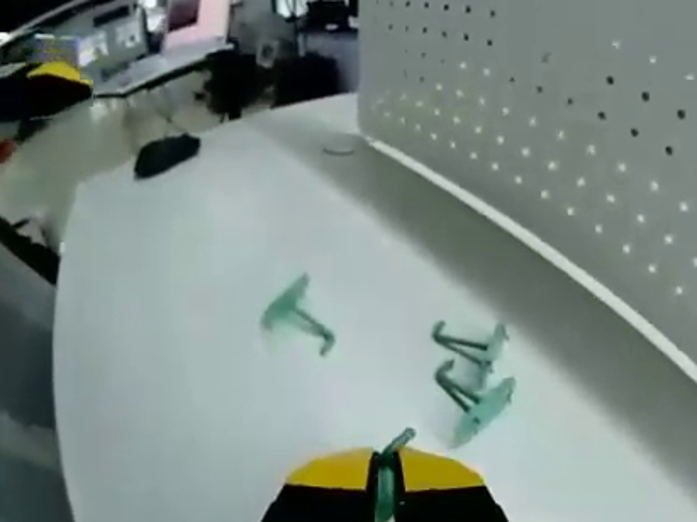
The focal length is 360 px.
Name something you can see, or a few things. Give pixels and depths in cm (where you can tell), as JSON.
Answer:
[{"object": "green hook", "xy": [389, 475]}, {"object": "perforated mounting plate", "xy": [648, 116], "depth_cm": 14.6}, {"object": "single hook", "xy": [289, 305], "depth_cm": 22.1}, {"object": "white tabletop", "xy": [175, 372], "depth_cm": 19.8}]

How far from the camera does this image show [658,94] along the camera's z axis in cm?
13.4

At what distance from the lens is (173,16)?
68.4 centimetres

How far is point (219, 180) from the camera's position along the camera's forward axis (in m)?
0.382

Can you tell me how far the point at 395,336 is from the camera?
213 mm

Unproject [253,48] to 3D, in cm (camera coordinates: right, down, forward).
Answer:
(-112.5, -241.5, 347.1)

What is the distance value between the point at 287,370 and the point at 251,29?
444.1 centimetres

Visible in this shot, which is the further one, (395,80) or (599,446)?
(395,80)

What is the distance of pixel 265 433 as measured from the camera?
0.169 metres

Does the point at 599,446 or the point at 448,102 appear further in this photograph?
the point at 448,102

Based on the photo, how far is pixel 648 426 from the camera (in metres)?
0.143

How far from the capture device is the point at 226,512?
0.442ft

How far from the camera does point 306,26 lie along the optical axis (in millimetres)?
2427

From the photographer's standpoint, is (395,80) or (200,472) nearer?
(200,472)

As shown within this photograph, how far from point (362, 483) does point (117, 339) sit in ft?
0.722

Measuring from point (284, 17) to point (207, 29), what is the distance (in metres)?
3.958

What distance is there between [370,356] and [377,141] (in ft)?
0.962

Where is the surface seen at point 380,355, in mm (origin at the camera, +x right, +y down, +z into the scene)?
(18, 55, 203)
